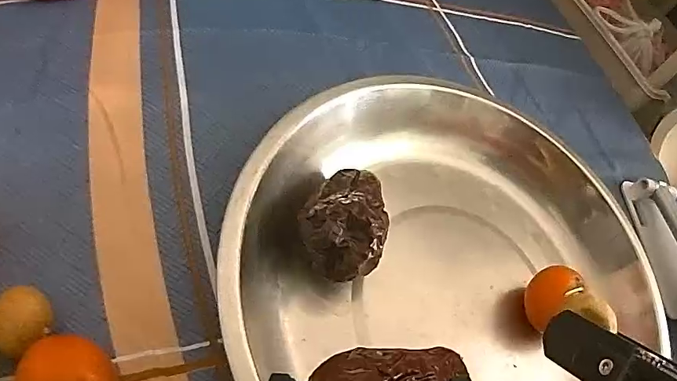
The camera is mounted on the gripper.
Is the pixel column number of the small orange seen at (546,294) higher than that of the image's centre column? Yes
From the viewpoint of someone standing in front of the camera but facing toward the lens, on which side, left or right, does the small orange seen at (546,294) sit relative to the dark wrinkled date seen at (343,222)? Left
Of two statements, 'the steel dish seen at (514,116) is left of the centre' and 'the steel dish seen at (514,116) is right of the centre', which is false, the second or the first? The first
